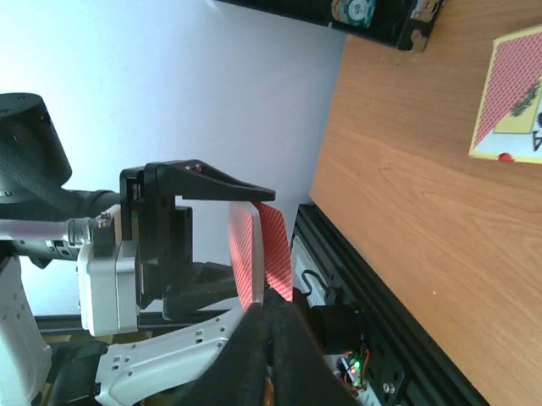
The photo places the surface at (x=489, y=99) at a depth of 25.6 cm.
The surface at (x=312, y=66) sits 58.6 cm from the camera.
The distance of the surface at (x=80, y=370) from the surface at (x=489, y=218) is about 46.0 cm.
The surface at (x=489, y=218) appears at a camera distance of 27.2 cm.
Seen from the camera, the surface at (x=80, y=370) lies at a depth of 38.8 cm.
